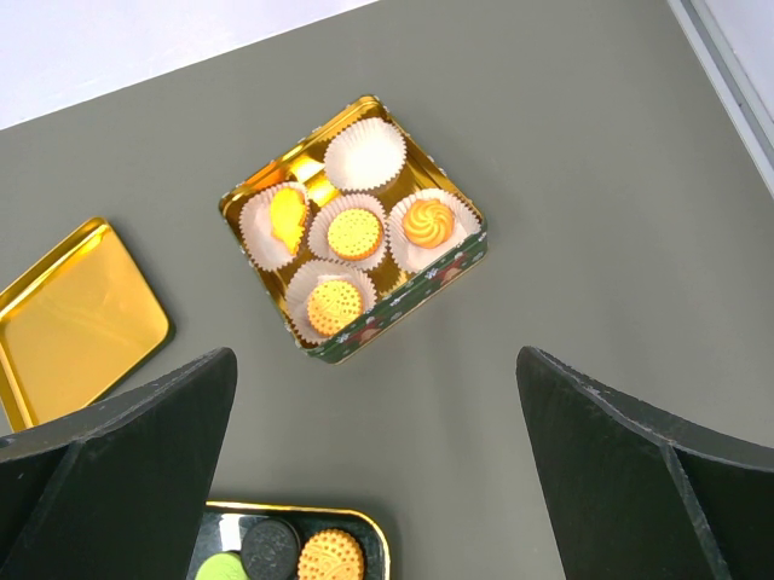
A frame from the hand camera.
[request] I need to line up with the square tin located at x=457, y=272. How far sideways (cm)?
[reply] right: 6
[request] Compute the distance along the gripper's forward axis from the finger tips to the square tin located at x=457, y=272. I need it in cm. Leave out the unit.
[reply] 18
